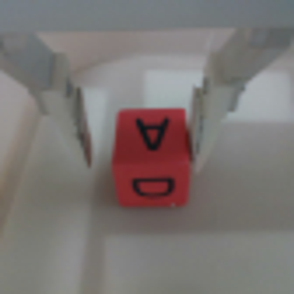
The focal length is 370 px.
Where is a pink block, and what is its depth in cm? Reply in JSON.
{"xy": [155, 159], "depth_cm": 16.6}
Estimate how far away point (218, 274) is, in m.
0.166
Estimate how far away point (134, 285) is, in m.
0.163
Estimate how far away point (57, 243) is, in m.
0.177
